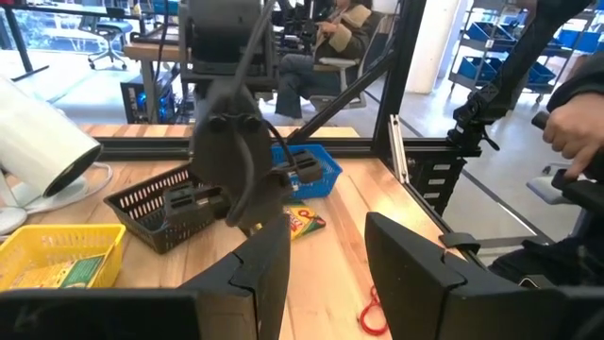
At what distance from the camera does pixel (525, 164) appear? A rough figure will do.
281 centimetres.
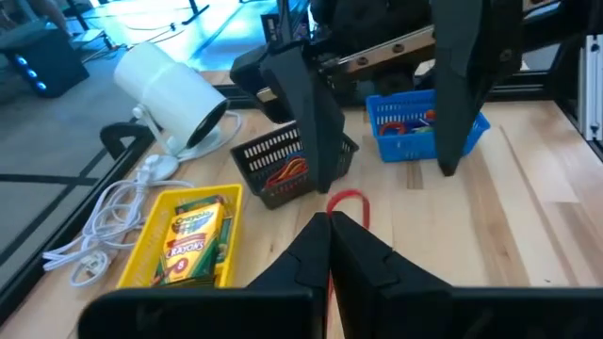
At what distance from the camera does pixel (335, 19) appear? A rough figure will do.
16 centimetres.
